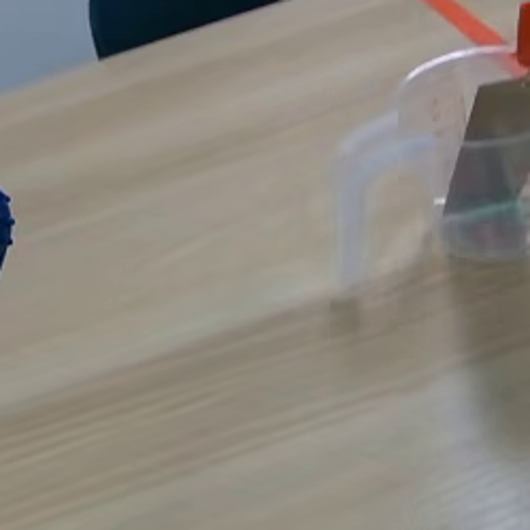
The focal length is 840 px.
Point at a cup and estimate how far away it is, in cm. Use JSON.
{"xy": [509, 213], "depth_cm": 40.7}
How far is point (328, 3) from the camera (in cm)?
74.7
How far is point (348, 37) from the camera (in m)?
0.69
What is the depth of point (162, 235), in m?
0.52
